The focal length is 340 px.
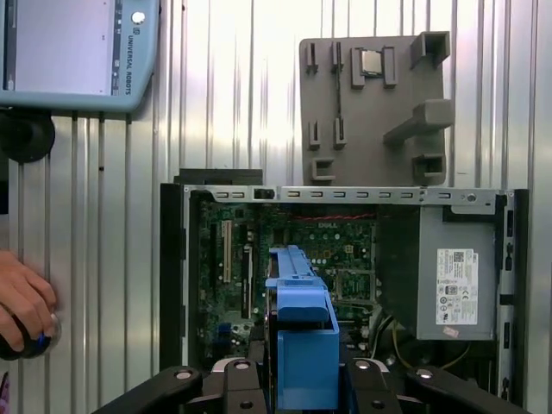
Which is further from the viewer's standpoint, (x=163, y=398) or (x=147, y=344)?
(x=147, y=344)

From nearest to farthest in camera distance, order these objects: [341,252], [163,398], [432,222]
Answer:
[163,398], [432,222], [341,252]

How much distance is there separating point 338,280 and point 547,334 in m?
0.333

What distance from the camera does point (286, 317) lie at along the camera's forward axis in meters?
0.121

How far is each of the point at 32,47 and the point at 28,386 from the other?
1.618 feet

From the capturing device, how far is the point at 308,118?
0.496m

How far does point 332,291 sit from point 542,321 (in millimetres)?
327

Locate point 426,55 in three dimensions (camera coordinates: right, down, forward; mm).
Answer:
(221, -225, 491)

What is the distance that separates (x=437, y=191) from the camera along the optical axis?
1.091 feet

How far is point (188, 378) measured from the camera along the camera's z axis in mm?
105

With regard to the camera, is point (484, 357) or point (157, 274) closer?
point (484, 357)

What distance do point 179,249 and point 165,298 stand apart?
50mm

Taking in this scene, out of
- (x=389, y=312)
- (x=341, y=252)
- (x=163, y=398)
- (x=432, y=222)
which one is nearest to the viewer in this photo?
(x=163, y=398)

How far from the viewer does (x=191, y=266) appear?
1.226 ft

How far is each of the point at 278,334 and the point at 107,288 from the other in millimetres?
467

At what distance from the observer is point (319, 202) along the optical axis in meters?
0.329

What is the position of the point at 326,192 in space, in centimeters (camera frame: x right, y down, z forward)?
(5.0, -1.8, 32.9)

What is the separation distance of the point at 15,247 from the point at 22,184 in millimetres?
96

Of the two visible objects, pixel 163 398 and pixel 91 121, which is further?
pixel 91 121

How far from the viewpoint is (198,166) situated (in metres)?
0.504

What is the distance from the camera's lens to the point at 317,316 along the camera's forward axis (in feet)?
0.396

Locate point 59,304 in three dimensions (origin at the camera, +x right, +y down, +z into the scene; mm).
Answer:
(-321, 140, 506)

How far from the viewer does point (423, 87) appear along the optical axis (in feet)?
1.625
